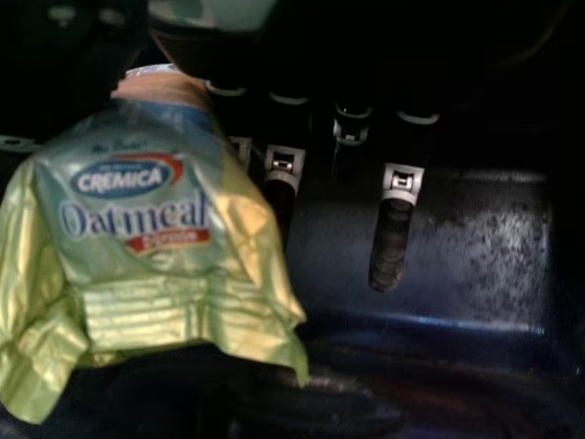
From where the picture was taken, pixel (457, 258) is about 32.1 centimeters away.
The estimated depth of pixel (534, 322) from the camera is 28.5 centimeters.
In this photo, of pixel (317, 230) and pixel (487, 332), the one closer to the camera is pixel (487, 332).
Taking depth into account, pixel (317, 230) and pixel (534, 322) are 19.2 centimeters apart.
